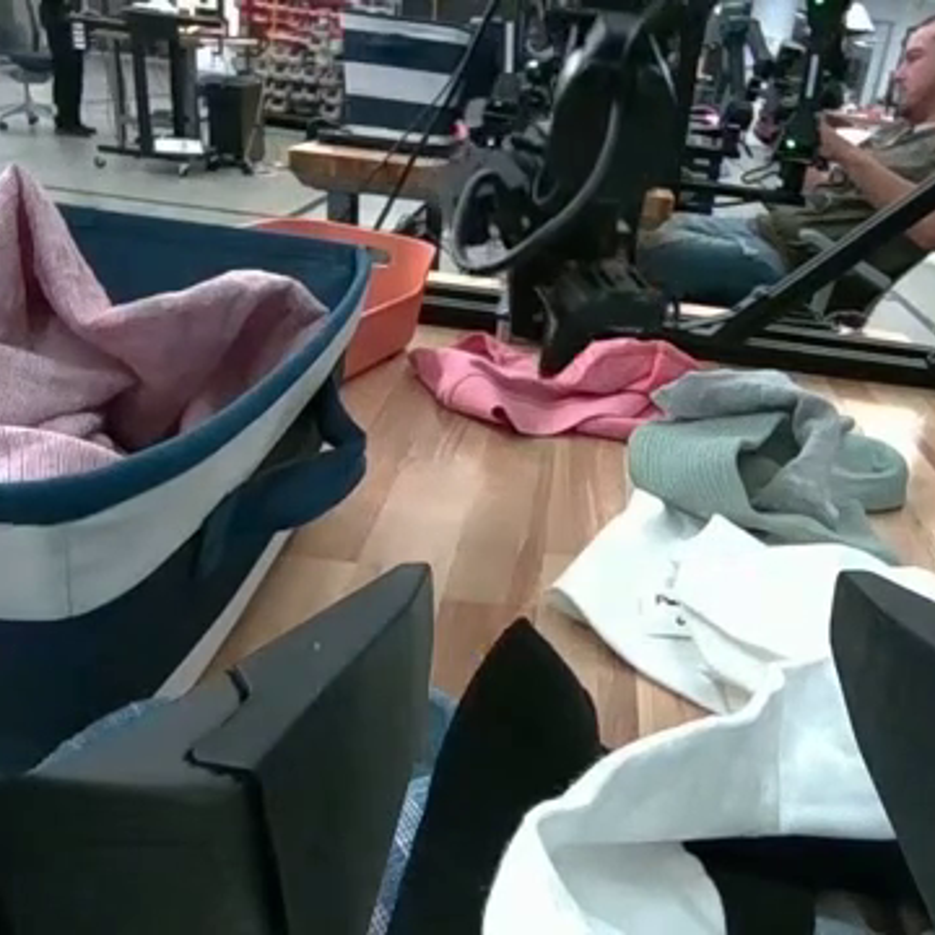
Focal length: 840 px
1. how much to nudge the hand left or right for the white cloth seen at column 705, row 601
Right by 5.1 cm.
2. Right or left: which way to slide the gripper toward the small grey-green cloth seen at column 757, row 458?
Right.
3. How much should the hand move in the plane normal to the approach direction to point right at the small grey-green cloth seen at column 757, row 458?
Right by 10.3 cm and down by 10.0 cm.
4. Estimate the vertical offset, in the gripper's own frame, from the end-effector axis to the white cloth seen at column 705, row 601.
Down by 11.7 cm.
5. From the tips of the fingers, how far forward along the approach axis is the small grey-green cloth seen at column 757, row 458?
36.6 cm.
